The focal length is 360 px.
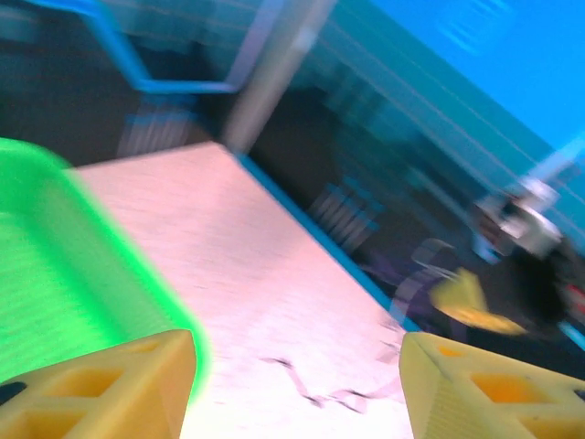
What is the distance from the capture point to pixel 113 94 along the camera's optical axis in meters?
0.513

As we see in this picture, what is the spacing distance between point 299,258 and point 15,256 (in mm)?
442

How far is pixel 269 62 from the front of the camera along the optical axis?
71.9 cm

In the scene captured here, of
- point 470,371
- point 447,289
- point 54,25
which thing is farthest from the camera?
point 54,25

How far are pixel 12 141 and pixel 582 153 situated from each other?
0.773m

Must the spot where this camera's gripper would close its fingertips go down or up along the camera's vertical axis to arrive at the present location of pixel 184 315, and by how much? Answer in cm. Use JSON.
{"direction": "down", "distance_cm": 6.8}

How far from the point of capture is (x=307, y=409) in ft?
1.600

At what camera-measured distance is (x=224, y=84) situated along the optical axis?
2.248 feet

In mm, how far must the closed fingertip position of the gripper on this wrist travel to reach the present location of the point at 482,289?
251

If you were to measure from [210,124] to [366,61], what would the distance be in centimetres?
33.6

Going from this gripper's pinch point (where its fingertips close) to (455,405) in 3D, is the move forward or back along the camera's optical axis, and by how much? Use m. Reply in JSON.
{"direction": "back", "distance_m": 0.029}

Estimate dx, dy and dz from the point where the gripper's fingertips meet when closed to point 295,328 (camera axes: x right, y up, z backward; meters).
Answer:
(0.004, -0.142, -0.480)

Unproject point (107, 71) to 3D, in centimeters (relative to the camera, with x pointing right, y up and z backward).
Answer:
(-25.0, 19.9, -47.7)

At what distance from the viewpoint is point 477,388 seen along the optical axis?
0.065 m

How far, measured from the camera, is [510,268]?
0.949ft

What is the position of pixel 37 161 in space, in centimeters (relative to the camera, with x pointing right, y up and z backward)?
(-30.2, 6.8, -41.8)

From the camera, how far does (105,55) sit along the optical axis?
458 millimetres

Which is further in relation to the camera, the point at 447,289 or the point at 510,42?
the point at 510,42

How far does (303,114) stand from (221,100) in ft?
0.558

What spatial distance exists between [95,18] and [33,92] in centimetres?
11.6

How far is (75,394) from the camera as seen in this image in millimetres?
69

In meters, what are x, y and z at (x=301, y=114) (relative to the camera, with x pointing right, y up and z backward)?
(0.019, 0.221, -0.755)

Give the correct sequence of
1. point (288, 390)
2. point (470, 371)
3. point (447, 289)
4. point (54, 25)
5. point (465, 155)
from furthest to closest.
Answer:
1. point (465, 155)
2. point (288, 390)
3. point (54, 25)
4. point (447, 289)
5. point (470, 371)

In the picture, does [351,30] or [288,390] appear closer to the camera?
[288,390]

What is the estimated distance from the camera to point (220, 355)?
0.475m

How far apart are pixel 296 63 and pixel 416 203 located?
370mm

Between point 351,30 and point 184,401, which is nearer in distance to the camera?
point 184,401
